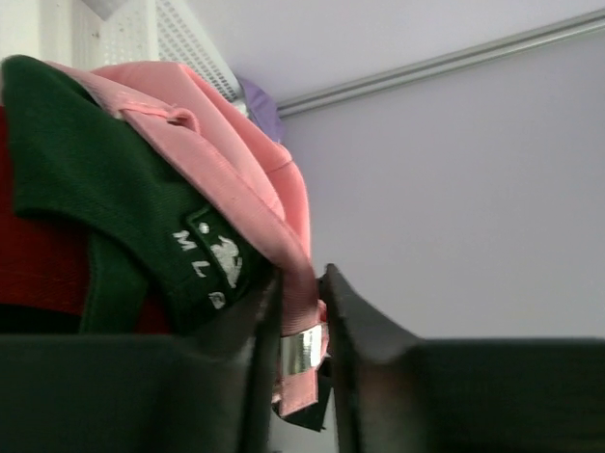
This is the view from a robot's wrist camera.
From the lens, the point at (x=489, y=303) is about 28 inches away.
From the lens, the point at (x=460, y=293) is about 29 inches away.
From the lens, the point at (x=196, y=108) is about 6 inches away.
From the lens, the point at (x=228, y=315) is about 4 inches away.
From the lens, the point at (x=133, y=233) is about 4 inches away.
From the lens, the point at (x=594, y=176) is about 28 inches away.
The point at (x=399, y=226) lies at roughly 31 inches from the camera.
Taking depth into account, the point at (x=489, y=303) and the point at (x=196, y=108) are 29 inches apart.
